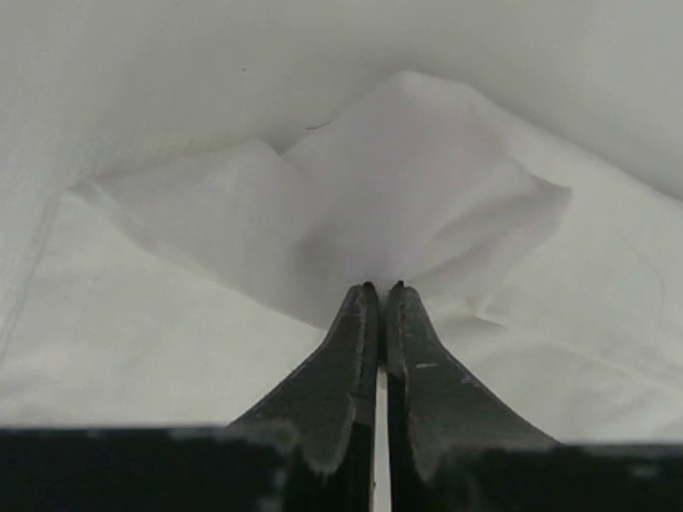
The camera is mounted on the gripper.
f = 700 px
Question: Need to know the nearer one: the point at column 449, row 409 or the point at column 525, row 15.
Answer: The point at column 449, row 409, I think.

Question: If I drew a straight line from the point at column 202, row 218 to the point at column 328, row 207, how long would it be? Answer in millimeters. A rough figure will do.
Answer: Looks like 42 mm.

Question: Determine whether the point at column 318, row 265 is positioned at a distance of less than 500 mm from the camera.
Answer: yes

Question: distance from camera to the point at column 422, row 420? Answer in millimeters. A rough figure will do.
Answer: Roughly 80 mm.

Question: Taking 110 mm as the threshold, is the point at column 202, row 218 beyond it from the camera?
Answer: yes

